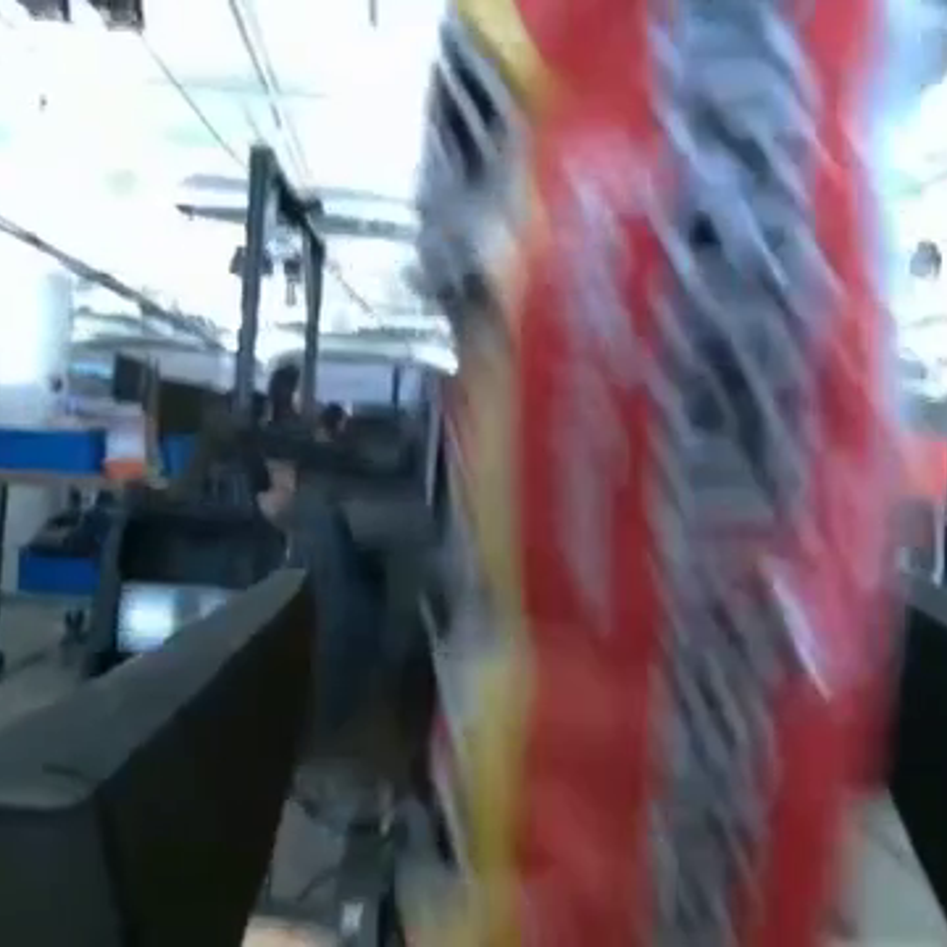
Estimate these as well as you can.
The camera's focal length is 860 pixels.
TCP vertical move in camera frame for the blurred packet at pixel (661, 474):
up
